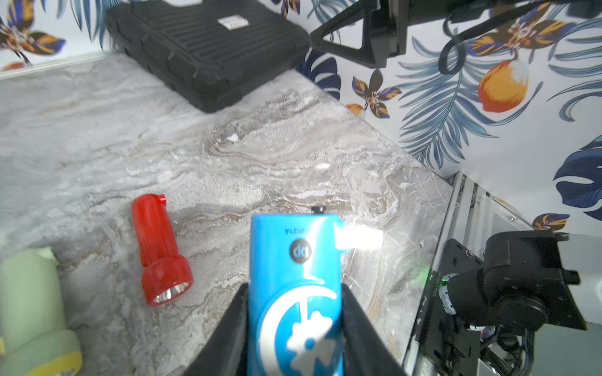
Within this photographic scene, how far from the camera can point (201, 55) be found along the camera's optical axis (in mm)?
366

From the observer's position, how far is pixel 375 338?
6.7cm

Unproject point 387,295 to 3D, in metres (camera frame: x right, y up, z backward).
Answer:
(0.131, -0.161, -0.304)

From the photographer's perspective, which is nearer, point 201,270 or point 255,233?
point 255,233

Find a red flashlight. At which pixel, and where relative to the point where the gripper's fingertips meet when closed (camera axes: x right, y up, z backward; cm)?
(159, 250), offset (-15.1, -2.5, -13.5)

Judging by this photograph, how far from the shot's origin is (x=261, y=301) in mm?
69

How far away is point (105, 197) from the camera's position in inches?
10.91

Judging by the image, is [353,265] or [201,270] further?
[353,265]

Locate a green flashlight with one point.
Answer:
(29, 309)

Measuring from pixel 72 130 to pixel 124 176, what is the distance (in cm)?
11.2

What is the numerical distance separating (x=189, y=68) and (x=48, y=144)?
21.9cm

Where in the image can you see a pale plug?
(358,236)

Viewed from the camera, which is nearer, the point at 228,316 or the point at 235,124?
the point at 228,316

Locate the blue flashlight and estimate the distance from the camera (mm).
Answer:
(295, 286), 68 mm

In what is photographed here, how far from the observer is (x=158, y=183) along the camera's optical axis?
305 millimetres

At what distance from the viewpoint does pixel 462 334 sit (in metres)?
0.289

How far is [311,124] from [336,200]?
0.578 feet

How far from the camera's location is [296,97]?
0.499 metres

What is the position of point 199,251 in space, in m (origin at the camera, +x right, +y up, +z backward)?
(-0.126, -0.090, -0.272)

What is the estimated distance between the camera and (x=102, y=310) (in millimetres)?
218

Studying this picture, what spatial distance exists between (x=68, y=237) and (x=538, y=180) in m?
0.779
